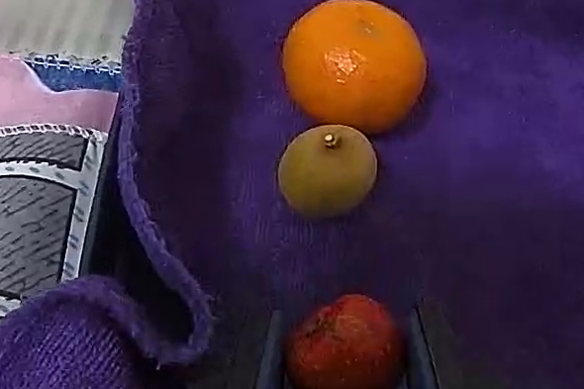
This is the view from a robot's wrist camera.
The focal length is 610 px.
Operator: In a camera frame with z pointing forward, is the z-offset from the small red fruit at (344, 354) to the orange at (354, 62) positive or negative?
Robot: positive
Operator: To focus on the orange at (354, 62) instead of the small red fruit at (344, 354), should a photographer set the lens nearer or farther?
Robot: farther
